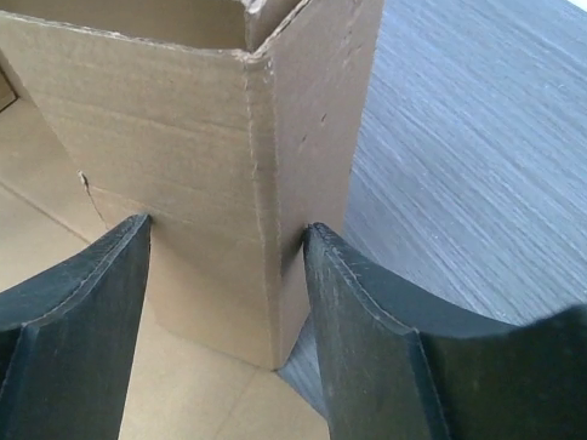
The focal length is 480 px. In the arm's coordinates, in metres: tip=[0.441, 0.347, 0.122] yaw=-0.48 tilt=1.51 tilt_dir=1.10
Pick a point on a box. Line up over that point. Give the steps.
Box: at (163, 43)
Going straight down, the gripper lands at: (224, 230)
Offset right in the image ≈ -0.003 m
Offset up in the image ≈ -0.007 m, after correcting for the viewing angle (in raw pixels, the point is above the landing spot)
Image right, in the arm's axes = (cos(yaw), sin(yaw)) = (cos(-0.48), sin(-0.48)) = (0.887, -0.462)
Image up, in the arm's axes = (-sin(yaw), cos(yaw)) = (0.462, 0.887)
Move = offset right × image right + offset up × image up = -0.003 × (0.887, -0.462) + (-0.007) × (0.462, 0.887) = (-0.006, -0.005) m
Target = tip + move = (0.441, 0.347) + (-0.006, -0.005) = (0.435, 0.342) m
Distance to move = √((-0.006)² + (-0.005)²) = 0.008 m
Lined up before the move (within 0.02 m)? 0.008 < 0.02, so yes
